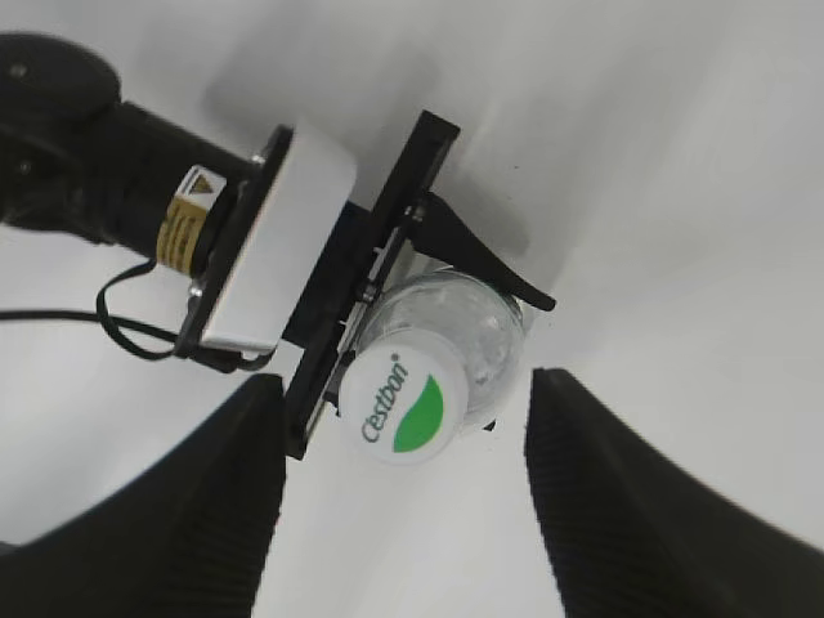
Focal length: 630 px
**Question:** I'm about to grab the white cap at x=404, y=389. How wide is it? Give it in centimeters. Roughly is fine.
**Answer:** 3 centimeters.

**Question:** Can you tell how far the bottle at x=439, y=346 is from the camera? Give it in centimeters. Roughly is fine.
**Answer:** 15 centimeters.

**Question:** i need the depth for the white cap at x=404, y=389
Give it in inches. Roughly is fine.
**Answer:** 6 inches.

